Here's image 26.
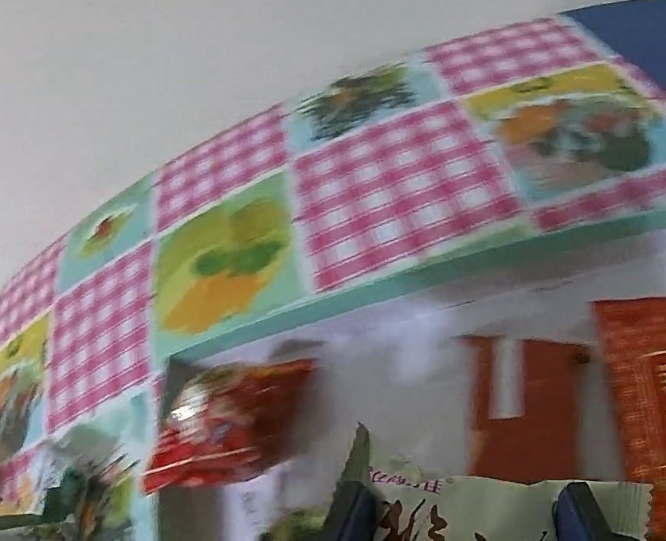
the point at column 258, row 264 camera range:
0.306 m
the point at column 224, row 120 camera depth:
0.417 m
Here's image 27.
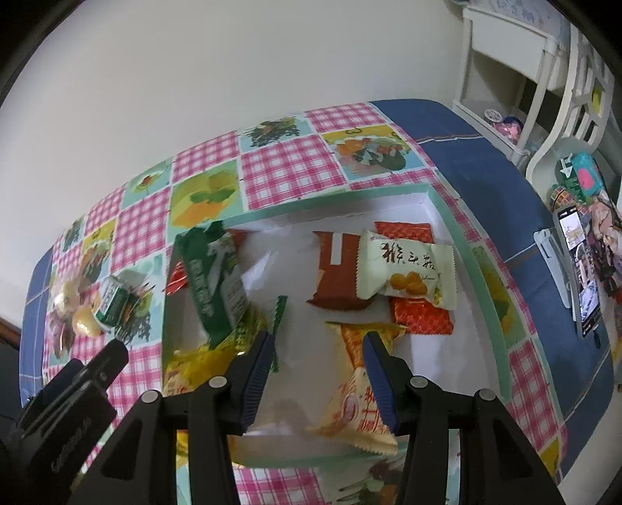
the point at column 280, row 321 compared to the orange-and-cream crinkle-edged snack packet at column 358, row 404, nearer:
the orange-and-cream crinkle-edged snack packet at column 358, row 404
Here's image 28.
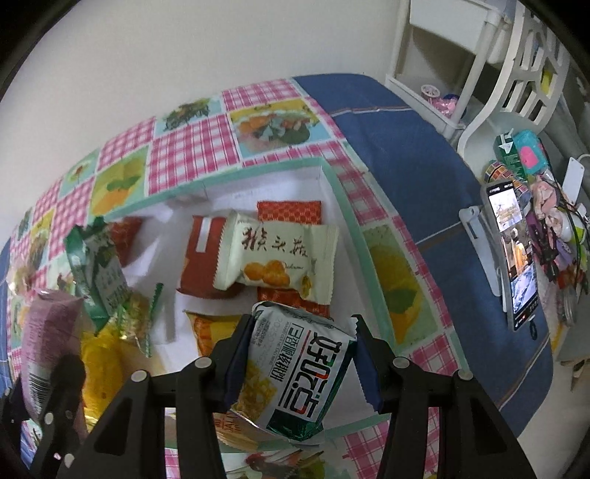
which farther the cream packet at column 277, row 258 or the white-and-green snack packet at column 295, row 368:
the cream packet
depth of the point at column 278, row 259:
0.157 m
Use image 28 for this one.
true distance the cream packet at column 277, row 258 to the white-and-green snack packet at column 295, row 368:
0.082 m
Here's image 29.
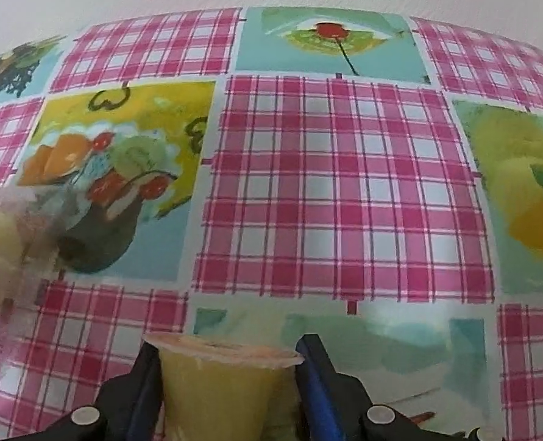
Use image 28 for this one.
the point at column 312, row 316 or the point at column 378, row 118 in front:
the point at column 312, row 316
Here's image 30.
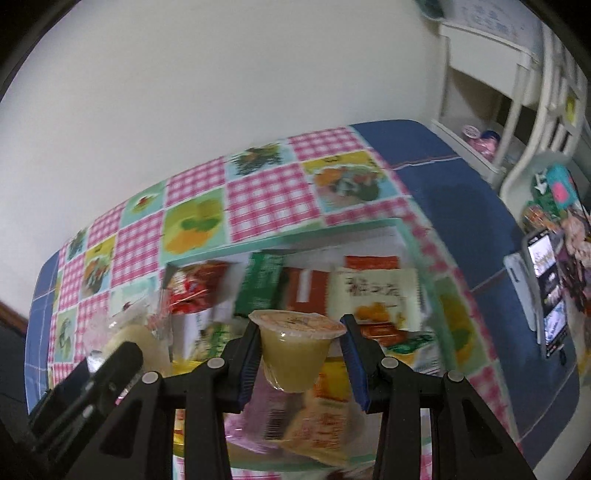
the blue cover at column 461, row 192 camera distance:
0.285 m
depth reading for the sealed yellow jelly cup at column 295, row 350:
0.095 m
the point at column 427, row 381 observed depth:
0.067 m
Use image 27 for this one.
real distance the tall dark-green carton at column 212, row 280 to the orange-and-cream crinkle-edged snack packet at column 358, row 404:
0.122 m
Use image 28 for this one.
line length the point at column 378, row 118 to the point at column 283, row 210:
0.232 m
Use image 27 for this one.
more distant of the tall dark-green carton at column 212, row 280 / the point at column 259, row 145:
the point at column 259, row 145
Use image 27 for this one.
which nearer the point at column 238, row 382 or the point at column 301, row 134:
the point at column 238, row 382
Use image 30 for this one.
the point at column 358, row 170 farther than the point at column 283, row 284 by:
0.099 m
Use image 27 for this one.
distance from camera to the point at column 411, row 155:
0.290 m
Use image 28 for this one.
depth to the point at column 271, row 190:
0.222 m
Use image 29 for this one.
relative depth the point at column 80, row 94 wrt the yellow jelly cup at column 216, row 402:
0.115 m
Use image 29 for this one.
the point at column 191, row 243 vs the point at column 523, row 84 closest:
the point at column 191, row 243
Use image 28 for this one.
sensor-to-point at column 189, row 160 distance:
0.242 m
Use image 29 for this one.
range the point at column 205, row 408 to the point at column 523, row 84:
0.261 m
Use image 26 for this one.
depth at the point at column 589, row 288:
0.208 m
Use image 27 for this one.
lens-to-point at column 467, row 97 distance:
0.378 m
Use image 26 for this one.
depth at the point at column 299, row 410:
0.234 m
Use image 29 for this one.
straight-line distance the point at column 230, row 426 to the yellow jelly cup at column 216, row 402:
0.009 m
